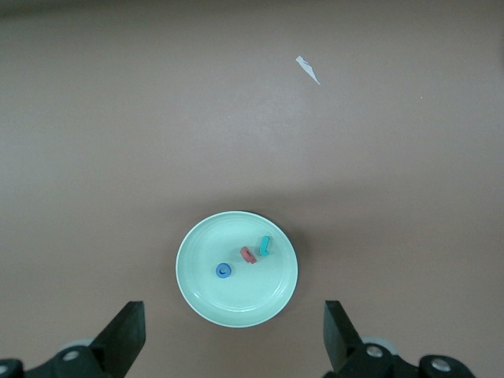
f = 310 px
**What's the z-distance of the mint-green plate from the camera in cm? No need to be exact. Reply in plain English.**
In camera coordinates, the mint-green plate has a depth of 52 cm.

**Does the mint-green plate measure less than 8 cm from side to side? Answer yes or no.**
No

